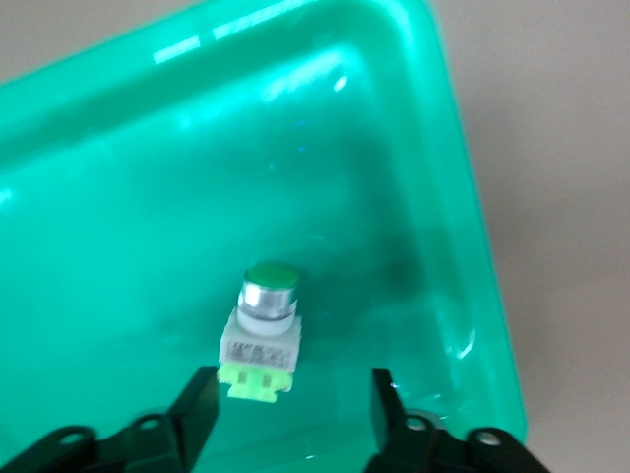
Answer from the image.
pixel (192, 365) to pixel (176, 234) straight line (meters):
0.076
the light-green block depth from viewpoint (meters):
0.175
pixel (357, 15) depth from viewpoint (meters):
0.136
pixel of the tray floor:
(148, 197)
